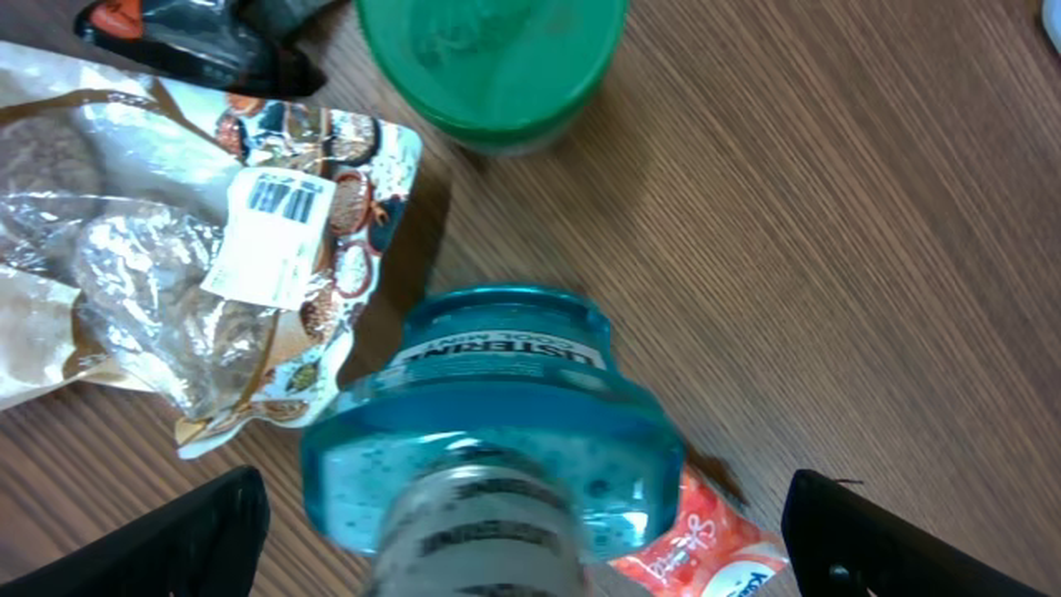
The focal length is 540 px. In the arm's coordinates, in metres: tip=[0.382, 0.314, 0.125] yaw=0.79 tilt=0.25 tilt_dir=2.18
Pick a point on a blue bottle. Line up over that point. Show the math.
Blue bottle: at (503, 390)
Spot straight below the gripper: (512, 320)
Gap right in the picture ≈ -0.003 m
Gap up in the picture ≈ 0.016 m (measured in the arm's xy plane; from this camera angle, the point appears below the landing spot)
Picture right, in the arm's axes = (cos(yaw), sin(yaw)) = (cos(0.79), sin(0.79)) = (0.704, 0.710)
Picture up, in the arm's axes = (-sin(yaw), cos(yaw)) = (-0.710, 0.704)
Move = gap right · picture right + gap up · picture up = -0.003 · (0.704, 0.710) + 0.016 · (-0.710, 0.704) = (-0.013, 0.009) m
New position = tip + move = (0.382, 0.314) + (-0.013, 0.009) = (0.369, 0.323) m
Distance to move = √((-0.013)² + 0.009²) = 0.016 m
Lined up before moving (within 0.02 m)? 0.016 < 0.02, so yes
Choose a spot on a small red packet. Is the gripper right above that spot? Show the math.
Small red packet: at (717, 556)
Spot straight below the gripper: (512, 320)
Gap right in the picture ≈ 0.082 m
Gap up in the picture ≈ -0.088 m
Picture right, in the arm's axes = (cos(yaw), sin(yaw)) = (cos(0.79), sin(0.79)) = (0.704, 0.710)
Picture up, in the arm's axes = (-sin(yaw), cos(yaw)) = (-0.710, 0.704)
Move = gap right · picture right + gap up · picture up = 0.082 · (0.704, 0.710) + (-0.088) · (-0.710, 0.704) = (0.120, -0.004) m
New position = tip + move = (0.382, 0.314) + (0.120, -0.004) = (0.502, 0.310) m
Distance to move = √(0.120² + (-0.004)²) = 0.120 m
Lined up (within 0.02 m)? 0.120 ≥ 0.02, so no
